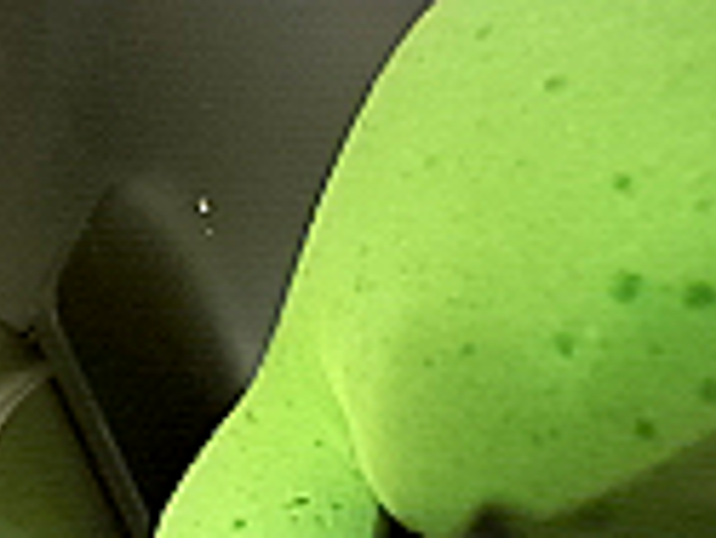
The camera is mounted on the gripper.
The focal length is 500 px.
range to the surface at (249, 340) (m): 0.195
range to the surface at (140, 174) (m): 0.205
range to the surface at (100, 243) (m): 0.182
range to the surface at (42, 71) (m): 0.253
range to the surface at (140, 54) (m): 0.201
